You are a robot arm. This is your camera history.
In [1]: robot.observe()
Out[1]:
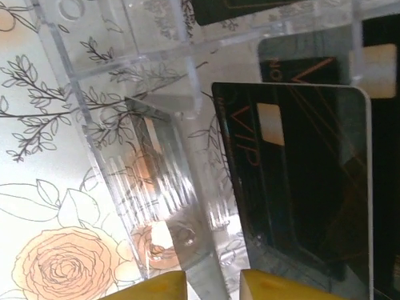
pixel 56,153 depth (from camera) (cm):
11.4
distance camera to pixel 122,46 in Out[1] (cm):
11.2
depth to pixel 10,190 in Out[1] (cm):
11.2
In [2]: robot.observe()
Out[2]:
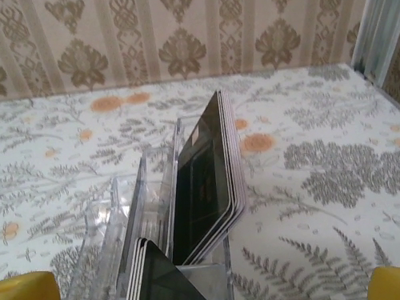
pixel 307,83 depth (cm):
41.0
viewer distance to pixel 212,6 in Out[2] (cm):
42.3
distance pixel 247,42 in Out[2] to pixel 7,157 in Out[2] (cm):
33.9
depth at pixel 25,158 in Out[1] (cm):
11.1
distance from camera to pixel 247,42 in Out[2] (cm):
45.7
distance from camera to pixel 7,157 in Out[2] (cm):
33.0
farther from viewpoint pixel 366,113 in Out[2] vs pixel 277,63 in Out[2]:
pixel 277,63 in Out[2]
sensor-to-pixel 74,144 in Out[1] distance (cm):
11.5
